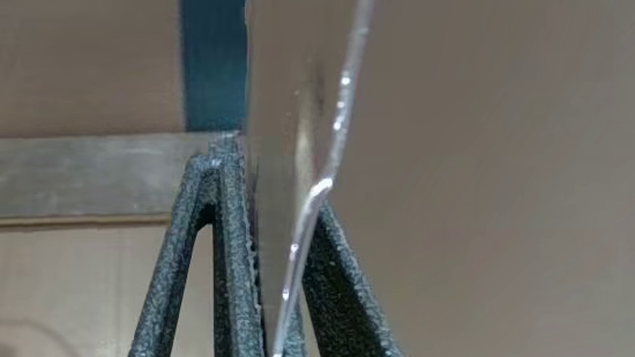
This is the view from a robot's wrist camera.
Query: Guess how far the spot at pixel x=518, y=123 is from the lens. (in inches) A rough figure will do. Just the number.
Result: 21
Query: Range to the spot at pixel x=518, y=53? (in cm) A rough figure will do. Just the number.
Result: 54
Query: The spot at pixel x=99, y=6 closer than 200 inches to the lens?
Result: Yes.
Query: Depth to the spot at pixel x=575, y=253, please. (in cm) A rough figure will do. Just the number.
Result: 48
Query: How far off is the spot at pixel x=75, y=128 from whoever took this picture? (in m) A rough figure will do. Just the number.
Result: 1.48
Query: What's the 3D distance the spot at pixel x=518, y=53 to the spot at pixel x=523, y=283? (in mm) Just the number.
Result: 158
